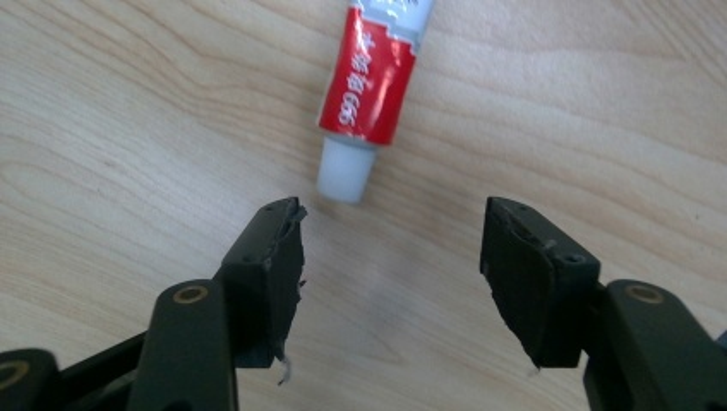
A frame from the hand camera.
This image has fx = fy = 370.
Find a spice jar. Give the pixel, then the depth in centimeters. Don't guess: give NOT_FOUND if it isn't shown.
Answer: NOT_FOUND
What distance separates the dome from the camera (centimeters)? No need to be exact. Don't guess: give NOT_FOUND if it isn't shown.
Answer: NOT_FOUND
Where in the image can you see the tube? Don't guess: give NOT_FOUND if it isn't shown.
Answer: x=369, y=84
